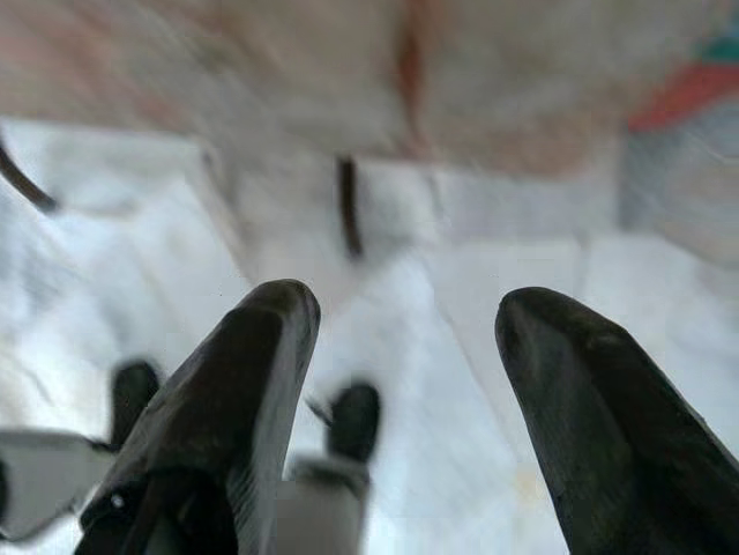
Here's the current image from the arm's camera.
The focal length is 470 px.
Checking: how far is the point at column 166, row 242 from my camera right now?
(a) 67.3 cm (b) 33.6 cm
a
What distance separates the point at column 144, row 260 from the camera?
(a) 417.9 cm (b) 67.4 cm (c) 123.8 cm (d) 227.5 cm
b
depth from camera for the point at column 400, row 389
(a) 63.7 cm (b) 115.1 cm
a
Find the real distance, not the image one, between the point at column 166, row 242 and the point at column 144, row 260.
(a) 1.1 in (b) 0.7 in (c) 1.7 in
c
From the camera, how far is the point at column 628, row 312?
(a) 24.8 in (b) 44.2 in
a
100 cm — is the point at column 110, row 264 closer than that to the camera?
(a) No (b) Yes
b
